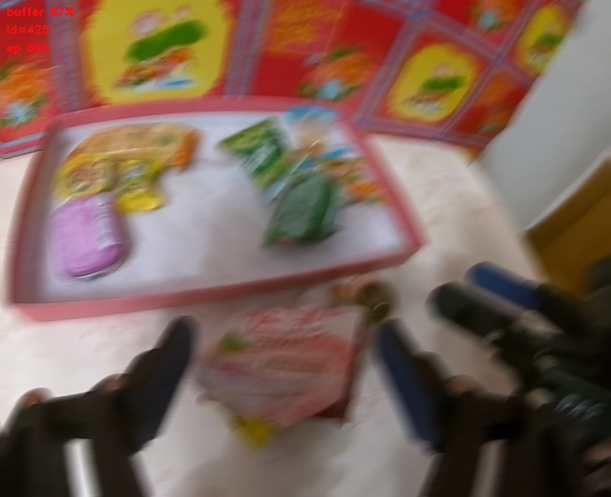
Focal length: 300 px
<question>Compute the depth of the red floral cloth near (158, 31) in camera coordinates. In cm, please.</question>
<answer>16.0 cm.</answer>
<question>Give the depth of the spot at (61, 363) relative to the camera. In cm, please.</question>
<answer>12.2 cm.</answer>
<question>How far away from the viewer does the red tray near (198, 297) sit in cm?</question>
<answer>15.7 cm.</answer>
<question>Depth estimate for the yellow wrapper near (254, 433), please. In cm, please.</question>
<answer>13.0 cm.</answer>
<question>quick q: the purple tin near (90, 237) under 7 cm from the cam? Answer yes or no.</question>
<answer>No.</answer>
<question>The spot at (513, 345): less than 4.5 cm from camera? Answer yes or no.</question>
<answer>No.</answer>
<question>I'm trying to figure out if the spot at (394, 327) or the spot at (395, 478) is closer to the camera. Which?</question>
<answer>The spot at (394, 327).</answer>
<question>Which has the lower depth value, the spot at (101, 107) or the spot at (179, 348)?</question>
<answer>The spot at (179, 348).</answer>
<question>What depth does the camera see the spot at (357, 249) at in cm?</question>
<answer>23.1 cm.</answer>
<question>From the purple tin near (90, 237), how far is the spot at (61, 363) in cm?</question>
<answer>8.1 cm.</answer>
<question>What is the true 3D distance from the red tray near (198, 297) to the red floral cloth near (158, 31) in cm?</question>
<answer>19.4 cm.</answer>
